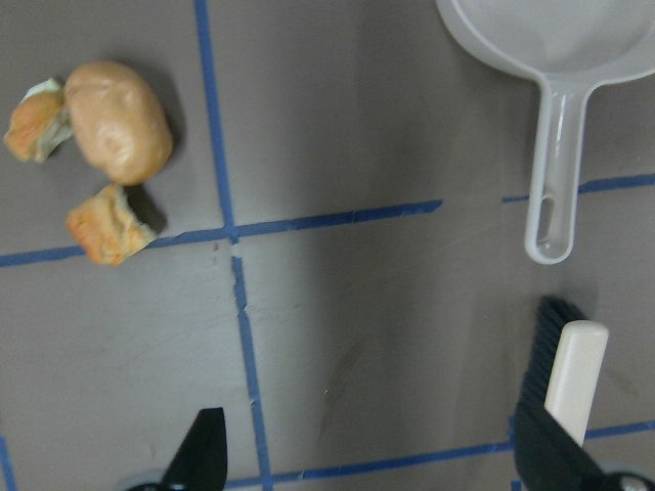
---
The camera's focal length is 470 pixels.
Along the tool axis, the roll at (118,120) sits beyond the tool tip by 7.7in.
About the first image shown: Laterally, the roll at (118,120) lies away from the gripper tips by 6.6in to the left.
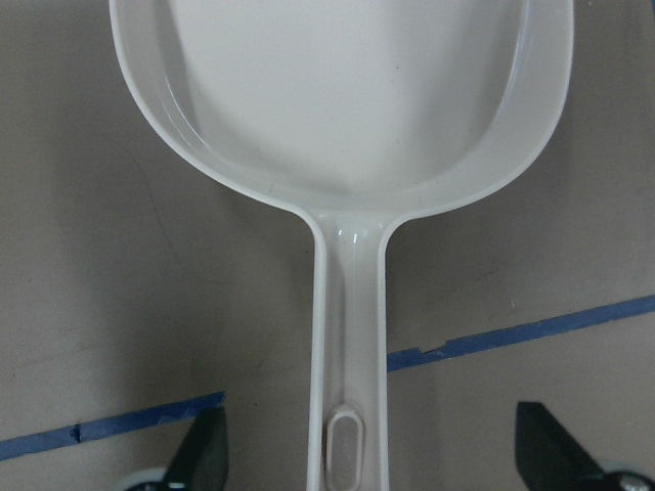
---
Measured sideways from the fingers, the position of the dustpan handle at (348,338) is 0.2in to the left.
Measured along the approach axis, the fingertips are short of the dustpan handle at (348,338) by 1.5in.
